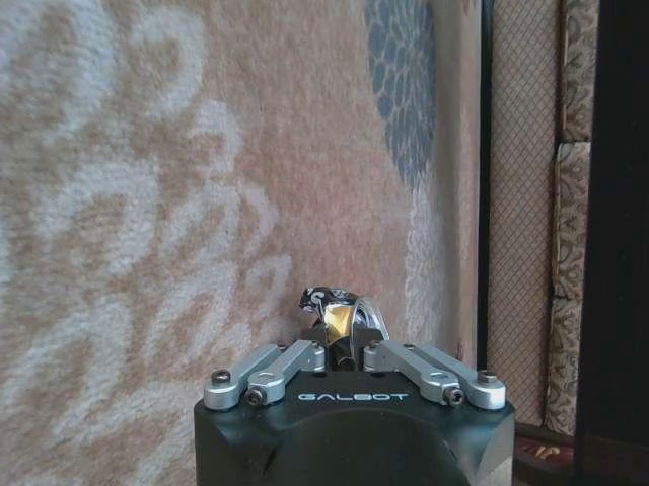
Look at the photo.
The nearer to the camera, of the spot at column 525, row 234 and the spot at column 65, row 104, is the spot at column 65, row 104.
A straight line from the spot at column 65, row 104 to the spot at column 277, row 51 would be 0.15 metres long.
The depth at the spot at column 92, row 58 is 0.14 metres.
